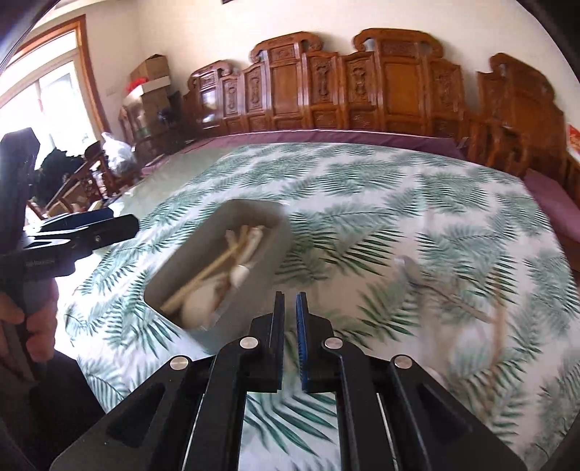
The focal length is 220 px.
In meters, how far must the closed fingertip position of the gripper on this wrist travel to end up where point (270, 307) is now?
0.13

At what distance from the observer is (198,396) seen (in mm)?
63

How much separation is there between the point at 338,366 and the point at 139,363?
0.27m

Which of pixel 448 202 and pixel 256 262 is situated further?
pixel 448 202

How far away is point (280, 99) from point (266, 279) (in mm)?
1367

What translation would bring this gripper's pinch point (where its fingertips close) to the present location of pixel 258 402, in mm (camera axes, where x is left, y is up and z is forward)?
(29, -111, 40)

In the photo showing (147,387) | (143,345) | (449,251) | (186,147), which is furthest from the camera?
(186,147)

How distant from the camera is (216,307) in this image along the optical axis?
241mm

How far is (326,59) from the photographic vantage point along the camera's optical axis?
0.95 m

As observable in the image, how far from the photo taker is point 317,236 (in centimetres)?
32.5

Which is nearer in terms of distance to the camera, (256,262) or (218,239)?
(256,262)

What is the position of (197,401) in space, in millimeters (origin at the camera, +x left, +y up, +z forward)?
(33, -57, 61)

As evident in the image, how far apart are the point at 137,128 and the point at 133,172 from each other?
1.420 feet

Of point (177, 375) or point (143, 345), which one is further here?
point (143, 345)

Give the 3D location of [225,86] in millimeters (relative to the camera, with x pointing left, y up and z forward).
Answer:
(477, 1196, 1330)

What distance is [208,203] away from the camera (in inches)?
18.37

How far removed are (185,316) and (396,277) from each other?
0.844ft

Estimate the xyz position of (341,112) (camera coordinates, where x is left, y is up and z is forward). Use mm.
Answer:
(-302, 757, 1090)

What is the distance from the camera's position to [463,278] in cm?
21.9

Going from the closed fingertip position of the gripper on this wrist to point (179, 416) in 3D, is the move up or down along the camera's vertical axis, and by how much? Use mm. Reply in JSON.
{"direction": "down", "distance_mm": 16}

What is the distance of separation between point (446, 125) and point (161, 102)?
7.113 feet

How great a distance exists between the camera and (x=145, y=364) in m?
0.20

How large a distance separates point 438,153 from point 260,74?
120.1 centimetres

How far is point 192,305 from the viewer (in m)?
0.24

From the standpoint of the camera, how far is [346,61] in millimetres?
914

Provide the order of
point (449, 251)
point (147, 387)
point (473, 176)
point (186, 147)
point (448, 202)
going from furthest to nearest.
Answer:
1. point (186, 147)
2. point (473, 176)
3. point (448, 202)
4. point (449, 251)
5. point (147, 387)

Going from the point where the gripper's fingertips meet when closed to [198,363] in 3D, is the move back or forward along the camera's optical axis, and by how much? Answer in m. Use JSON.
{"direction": "back", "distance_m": 0.058}
